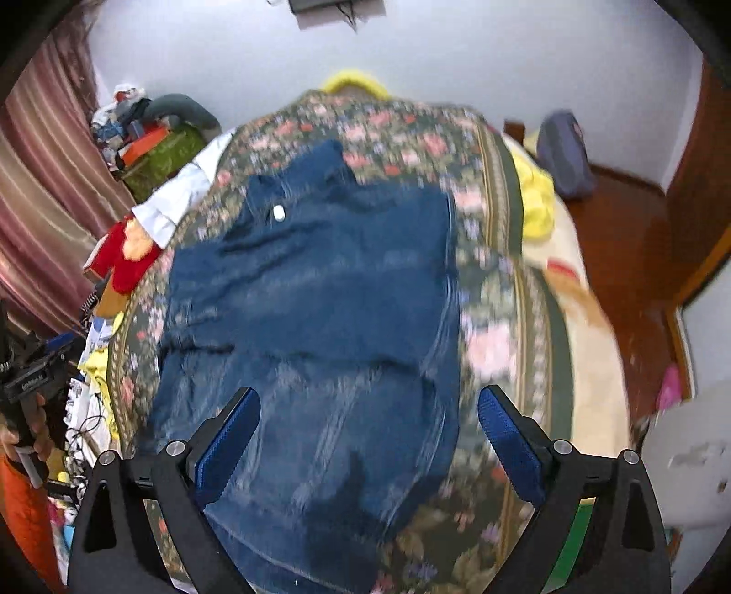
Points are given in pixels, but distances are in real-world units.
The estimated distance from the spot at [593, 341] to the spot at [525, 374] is 11.6 cm.
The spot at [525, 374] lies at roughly 24.2 cm from the camera.
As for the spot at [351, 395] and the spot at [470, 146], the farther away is the spot at [470, 146].
